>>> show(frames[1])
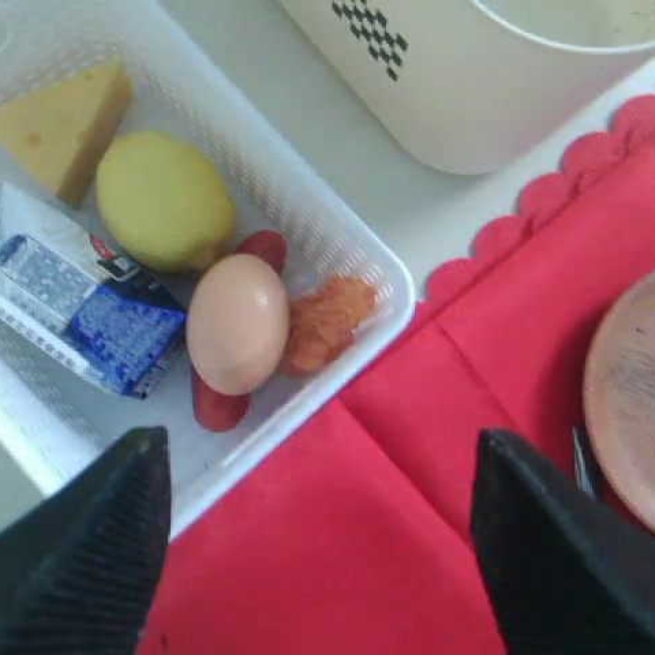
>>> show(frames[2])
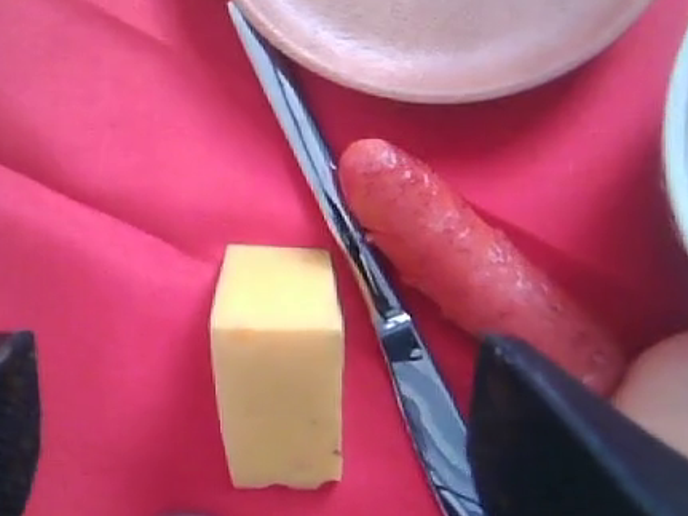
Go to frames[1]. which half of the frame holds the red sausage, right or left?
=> left
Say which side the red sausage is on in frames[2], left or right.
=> right
